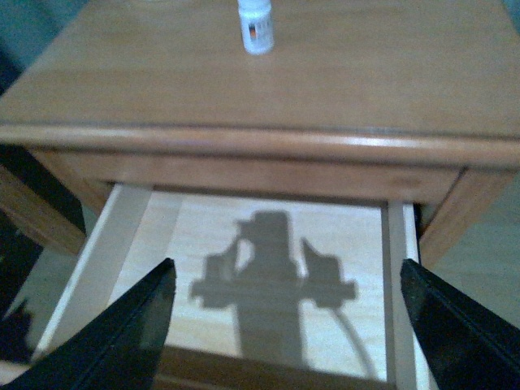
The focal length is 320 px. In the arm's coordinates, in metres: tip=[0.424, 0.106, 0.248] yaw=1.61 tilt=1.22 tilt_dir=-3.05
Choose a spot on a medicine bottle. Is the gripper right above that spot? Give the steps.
Medicine bottle: pixel (261, 36)
Spot straight below the gripper: (297, 344)
Offset right in the image ≈ -0.015 m
Offset up in the image ≈ 0.253 m
Image right, in the arm's axes = (cos(yaw), sin(yaw)) = (cos(1.61), sin(1.61)) = (-0.039, 0.999)
Image up, in the arm's axes = (-sin(yaw), cos(yaw)) = (-0.999, -0.039)
Move = offset right · image right + offset up · image up = -0.015 · (-0.039, 0.999) + 0.253 · (-0.999, -0.039) = (-0.252, -0.025) m
Target = tip + move = (0.424, 0.106) + (-0.252, -0.025) = (0.172, 0.081) m
Distance to move = √((-0.252)² + (-0.025)²) = 0.253 m
Lined up (within 0.02 m)? 0.253 ≥ 0.02, so no
